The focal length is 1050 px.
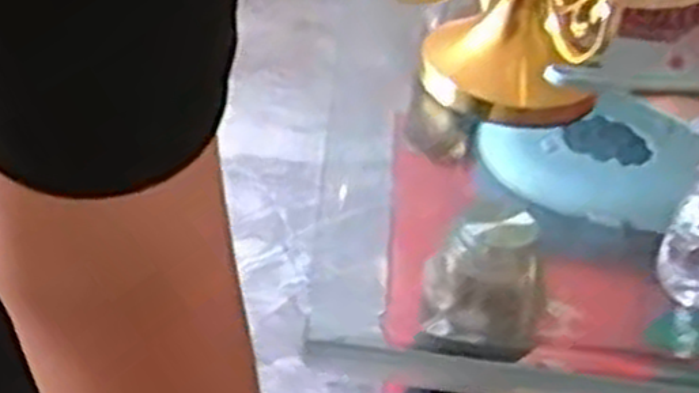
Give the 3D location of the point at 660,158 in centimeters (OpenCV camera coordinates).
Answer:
(29.4, -3.7, 105.4)

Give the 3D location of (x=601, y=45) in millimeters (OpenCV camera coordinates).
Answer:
(172, -105, 754)

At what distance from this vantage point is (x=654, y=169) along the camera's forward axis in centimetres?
104.6

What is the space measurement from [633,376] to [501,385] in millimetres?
82

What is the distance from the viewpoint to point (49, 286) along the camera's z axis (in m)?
0.27

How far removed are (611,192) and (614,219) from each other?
35mm

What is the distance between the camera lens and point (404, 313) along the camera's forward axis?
1138 millimetres

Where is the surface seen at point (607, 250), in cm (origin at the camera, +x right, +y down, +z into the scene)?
(23.7, 5.0, 102.2)

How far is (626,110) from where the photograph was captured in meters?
1.05

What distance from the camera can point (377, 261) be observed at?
1.28 m

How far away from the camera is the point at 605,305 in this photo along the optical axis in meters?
1.01

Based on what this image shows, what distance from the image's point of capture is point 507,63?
842 millimetres

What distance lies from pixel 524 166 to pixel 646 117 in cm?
12.3

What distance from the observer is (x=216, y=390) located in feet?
1.02

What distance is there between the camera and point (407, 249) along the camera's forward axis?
1.14 meters
